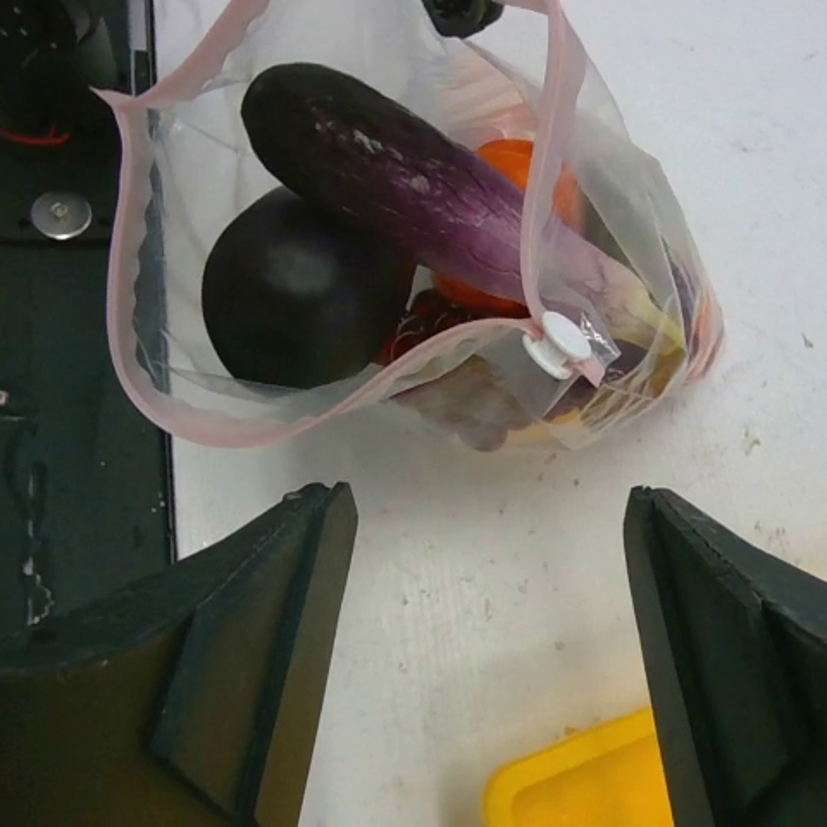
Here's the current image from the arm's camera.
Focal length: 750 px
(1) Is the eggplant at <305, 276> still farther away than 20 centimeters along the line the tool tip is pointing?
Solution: No
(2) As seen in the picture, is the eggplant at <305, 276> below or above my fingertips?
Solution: Above
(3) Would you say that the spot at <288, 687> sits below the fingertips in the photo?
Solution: Yes
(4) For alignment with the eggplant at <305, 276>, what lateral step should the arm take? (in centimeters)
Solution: 6.2 centimeters to the left
